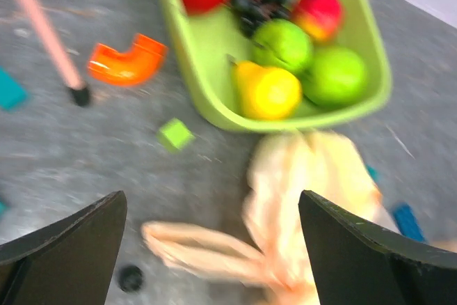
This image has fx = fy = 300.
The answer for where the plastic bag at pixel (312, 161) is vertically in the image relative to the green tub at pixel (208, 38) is down.
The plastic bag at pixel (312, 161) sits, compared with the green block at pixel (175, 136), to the right in the photo.
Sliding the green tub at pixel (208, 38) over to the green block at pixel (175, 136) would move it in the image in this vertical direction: down.
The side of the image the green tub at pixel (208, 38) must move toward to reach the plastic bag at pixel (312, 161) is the right.
